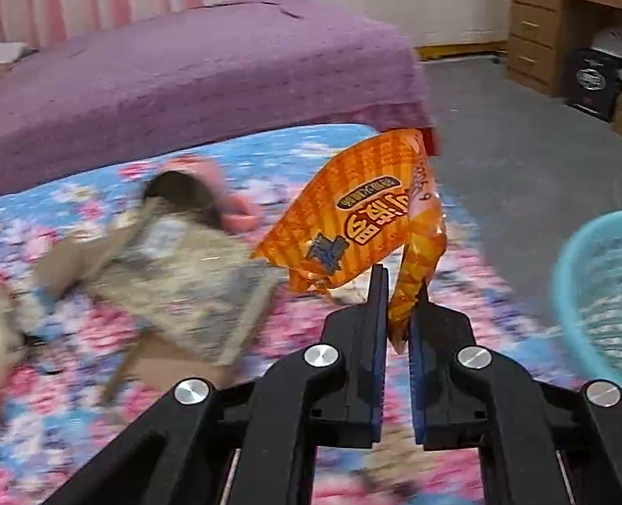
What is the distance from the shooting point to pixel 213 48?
1.051 metres

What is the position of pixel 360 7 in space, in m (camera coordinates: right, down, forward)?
(0.244, -1.419, 2.109)

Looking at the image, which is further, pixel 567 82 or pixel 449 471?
pixel 567 82

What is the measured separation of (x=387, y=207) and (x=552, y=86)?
2147mm

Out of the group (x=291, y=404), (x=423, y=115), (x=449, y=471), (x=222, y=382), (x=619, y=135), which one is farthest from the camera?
(x=619, y=135)

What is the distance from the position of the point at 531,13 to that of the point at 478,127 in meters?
0.806

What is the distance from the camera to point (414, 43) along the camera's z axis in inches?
91.39

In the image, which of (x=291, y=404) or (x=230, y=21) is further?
(x=230, y=21)

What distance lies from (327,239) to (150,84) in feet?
3.179

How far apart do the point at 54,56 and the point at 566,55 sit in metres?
2.528

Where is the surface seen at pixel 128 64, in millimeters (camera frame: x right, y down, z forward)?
(-578, -525, 1077)

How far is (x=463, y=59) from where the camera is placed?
93.07 inches

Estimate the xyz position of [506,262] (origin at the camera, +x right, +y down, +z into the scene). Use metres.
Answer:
(0.484, 0.038, 0.965)

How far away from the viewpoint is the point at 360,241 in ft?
0.398

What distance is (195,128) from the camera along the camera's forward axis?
3.170 feet

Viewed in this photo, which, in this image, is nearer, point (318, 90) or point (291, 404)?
point (291, 404)

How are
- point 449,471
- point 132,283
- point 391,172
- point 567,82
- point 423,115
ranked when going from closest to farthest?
point 391,172 < point 449,471 < point 132,283 < point 423,115 < point 567,82

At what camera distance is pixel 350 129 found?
0.480 meters

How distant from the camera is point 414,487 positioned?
18.3 centimetres

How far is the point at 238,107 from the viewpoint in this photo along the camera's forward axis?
96.5 cm

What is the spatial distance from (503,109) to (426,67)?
30.63 inches

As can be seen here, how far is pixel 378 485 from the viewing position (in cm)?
18.8

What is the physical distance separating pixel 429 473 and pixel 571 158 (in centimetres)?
149.0
